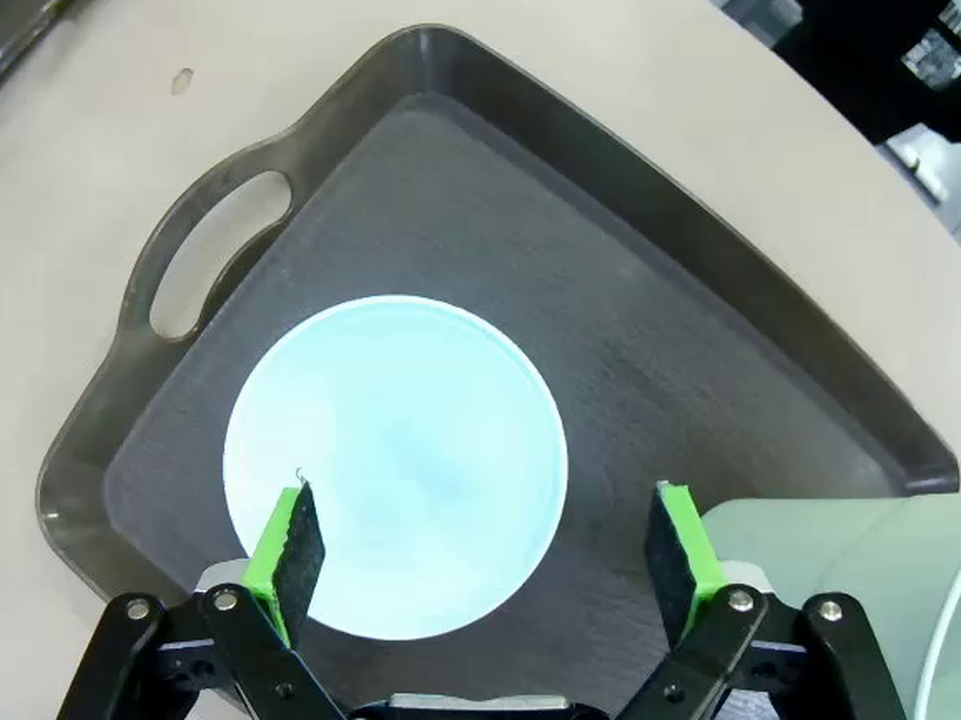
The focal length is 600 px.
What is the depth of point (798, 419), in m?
0.27
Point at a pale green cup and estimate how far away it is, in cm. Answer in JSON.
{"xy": [918, 561], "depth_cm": 11.3}
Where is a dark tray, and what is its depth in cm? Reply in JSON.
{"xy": [448, 180], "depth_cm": 26.4}
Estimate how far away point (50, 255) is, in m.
0.24
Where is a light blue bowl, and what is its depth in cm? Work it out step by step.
Location: (414, 416)
Edge pixels: (278, 341), (518, 588)
Span in the image = sqrt((518 - 278)^2 + (588 - 341)^2) = 344 px
Actual span ≈ 11.3 cm
Distance from the camera = focal length * actual span / span in the image = 600 * 11.3 / 344 = 19.7 cm
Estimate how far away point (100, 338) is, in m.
0.24
